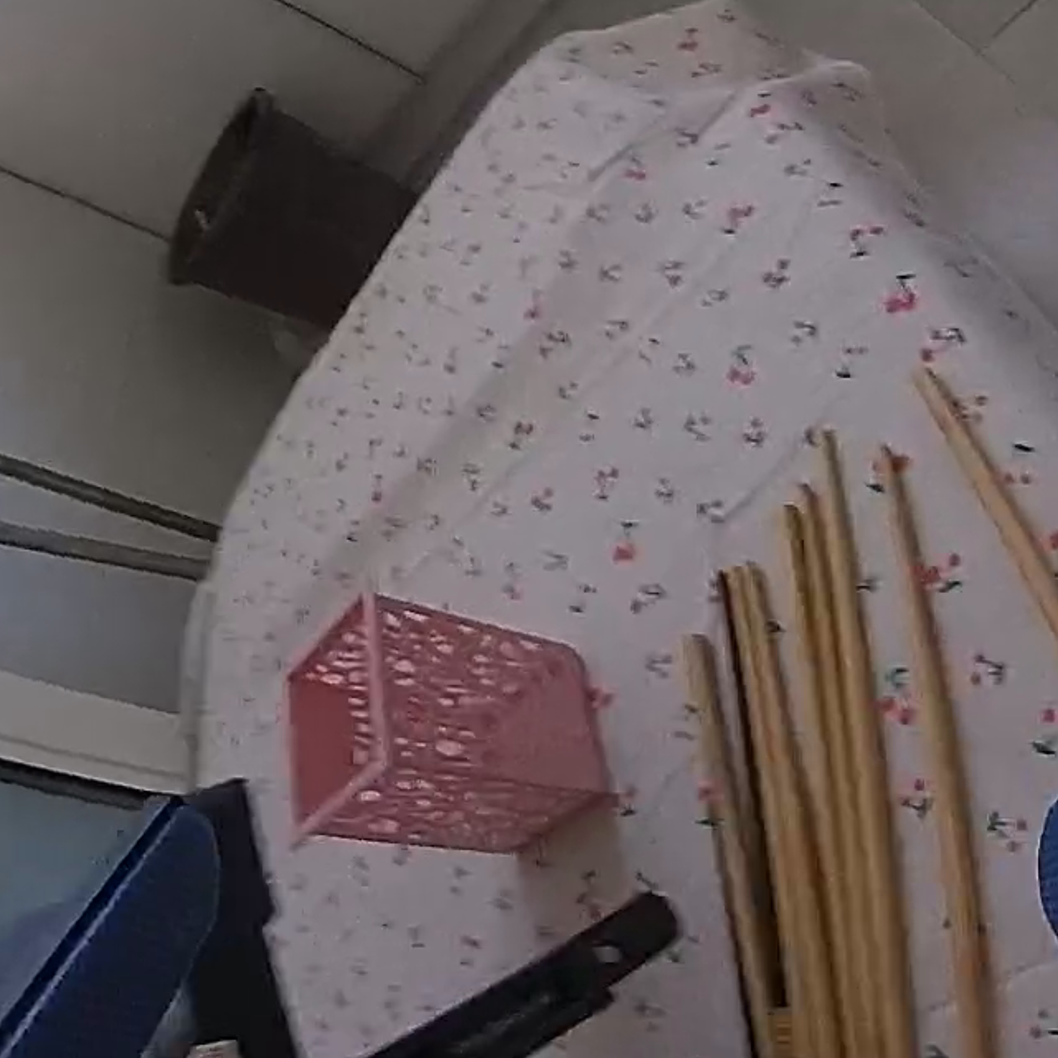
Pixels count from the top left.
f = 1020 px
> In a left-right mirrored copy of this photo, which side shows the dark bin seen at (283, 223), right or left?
right
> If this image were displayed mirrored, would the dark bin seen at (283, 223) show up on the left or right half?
right
